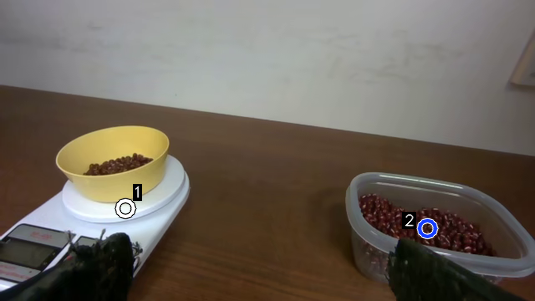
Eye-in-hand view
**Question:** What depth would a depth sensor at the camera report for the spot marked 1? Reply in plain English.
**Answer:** Looking through the camera, the spot marked 1 is about 30.1 cm away.

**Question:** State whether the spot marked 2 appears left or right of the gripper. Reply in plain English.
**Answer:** The side of the gripper that the spot marked 2 is on is the right.

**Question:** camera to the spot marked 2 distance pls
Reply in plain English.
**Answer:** The spot marked 2 lies at roughly 29.7 cm from the camera.

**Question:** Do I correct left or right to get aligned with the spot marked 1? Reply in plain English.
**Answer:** To line up with the spot marked 1, the gripper must shift left.

